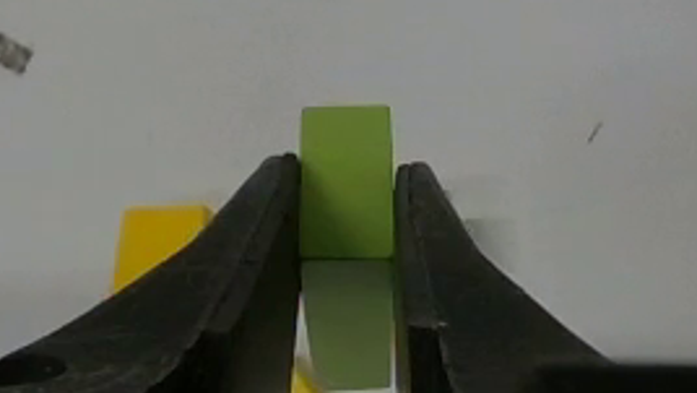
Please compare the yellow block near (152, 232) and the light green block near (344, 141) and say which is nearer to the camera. light green block
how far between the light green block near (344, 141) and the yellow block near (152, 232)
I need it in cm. 15.4
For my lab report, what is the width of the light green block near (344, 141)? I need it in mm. 12
